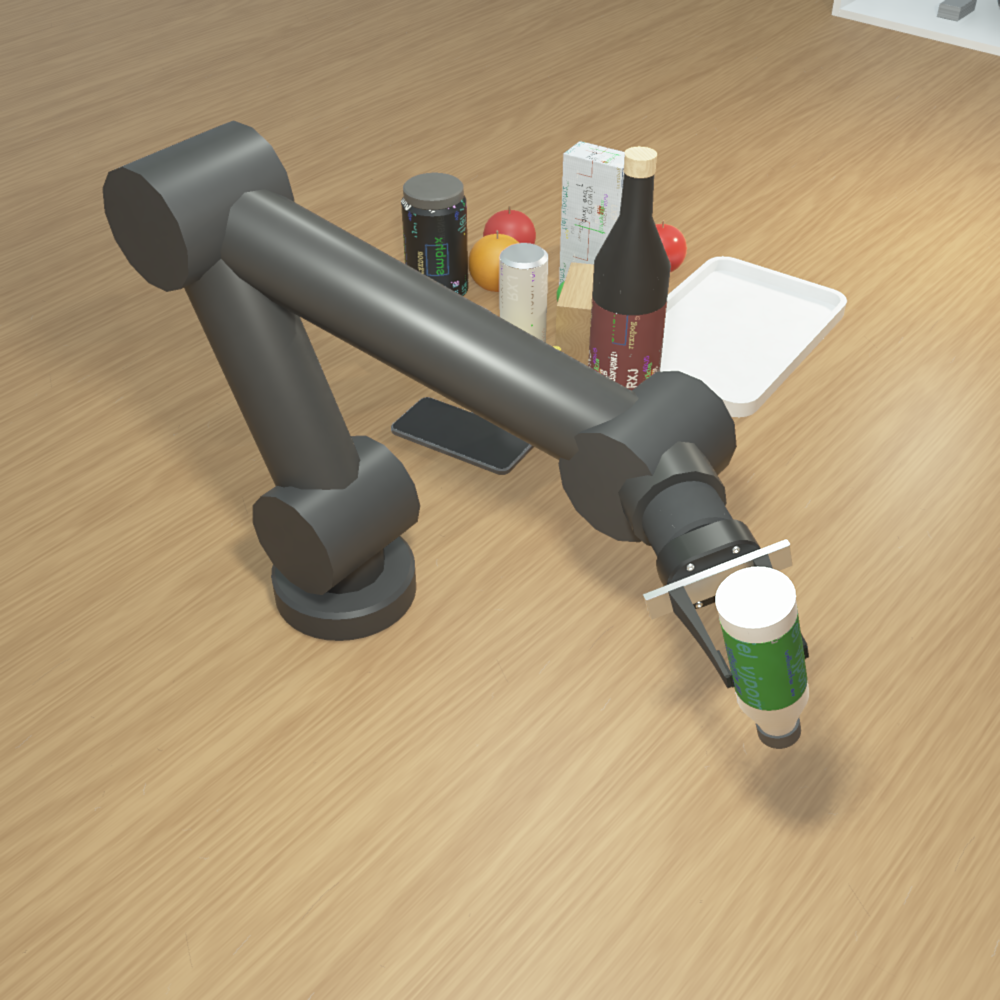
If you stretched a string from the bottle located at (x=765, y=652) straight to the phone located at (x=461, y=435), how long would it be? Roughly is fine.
59 cm.

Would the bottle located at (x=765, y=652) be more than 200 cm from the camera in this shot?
No.

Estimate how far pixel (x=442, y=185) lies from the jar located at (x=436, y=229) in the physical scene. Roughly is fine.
5 cm.

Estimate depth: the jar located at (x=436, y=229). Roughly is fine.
141 cm.

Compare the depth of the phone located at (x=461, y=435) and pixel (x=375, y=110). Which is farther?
Pixel (x=375, y=110).

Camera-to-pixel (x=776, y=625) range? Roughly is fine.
72 cm.

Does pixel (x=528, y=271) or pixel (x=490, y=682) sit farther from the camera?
Pixel (x=528, y=271).

